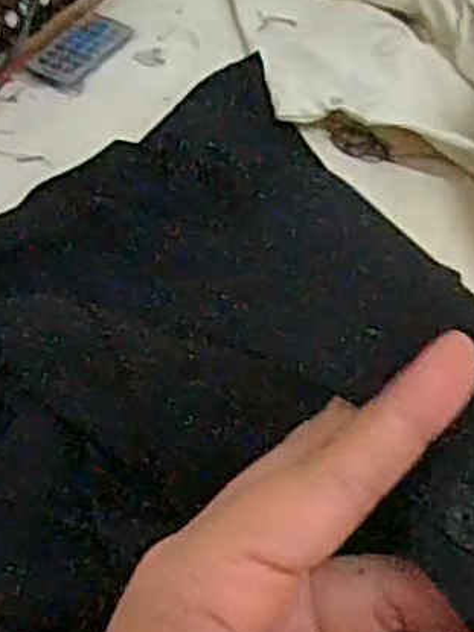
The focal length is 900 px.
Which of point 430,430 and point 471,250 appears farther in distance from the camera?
point 471,250

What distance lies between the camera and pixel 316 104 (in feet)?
1.897

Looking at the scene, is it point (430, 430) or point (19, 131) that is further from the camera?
point (19, 131)

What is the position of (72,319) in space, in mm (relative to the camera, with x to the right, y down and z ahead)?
(-81, 2, 441)

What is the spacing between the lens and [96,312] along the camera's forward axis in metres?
0.448

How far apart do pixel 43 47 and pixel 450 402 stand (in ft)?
1.646

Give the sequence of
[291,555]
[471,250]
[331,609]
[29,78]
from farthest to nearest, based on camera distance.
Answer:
1. [29,78]
2. [471,250]
3. [331,609]
4. [291,555]

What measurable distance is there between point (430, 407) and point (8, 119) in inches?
17.74

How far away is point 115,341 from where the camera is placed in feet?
1.447

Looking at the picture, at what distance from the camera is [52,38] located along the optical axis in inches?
24.55

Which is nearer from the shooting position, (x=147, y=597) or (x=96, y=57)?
(x=147, y=597)

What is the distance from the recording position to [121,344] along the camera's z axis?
44.1 cm

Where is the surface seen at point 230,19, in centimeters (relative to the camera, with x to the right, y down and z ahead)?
(-0.5, -21.6, 66.9)

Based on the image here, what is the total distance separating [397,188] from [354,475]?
0.412m

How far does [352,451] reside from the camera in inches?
7.05

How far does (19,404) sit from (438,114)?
31.5 cm

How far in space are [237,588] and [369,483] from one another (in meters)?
0.034

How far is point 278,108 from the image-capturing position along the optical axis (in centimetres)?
57.9

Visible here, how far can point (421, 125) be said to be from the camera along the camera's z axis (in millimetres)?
559

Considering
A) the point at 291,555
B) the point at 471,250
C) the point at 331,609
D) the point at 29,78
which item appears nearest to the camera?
the point at 291,555

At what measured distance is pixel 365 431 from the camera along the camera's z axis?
0.593ft

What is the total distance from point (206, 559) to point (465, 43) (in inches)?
19.48

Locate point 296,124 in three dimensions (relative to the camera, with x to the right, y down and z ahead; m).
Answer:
(0.037, -0.121, 0.580)
